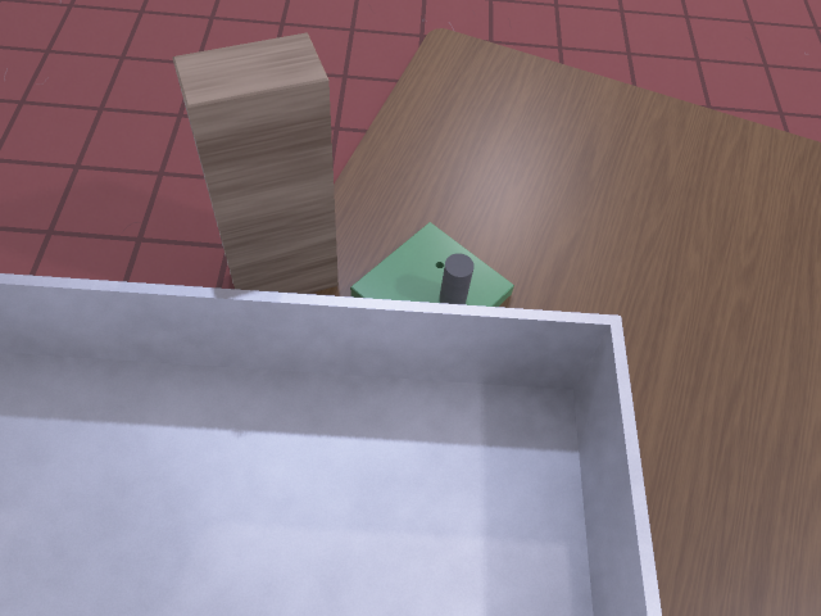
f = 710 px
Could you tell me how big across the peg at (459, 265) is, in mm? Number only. 15
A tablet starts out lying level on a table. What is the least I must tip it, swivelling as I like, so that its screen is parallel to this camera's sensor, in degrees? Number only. 33
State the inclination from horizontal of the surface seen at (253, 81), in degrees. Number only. 0
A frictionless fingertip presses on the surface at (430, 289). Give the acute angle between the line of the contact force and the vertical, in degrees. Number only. 0
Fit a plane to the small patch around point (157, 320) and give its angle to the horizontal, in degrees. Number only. 90
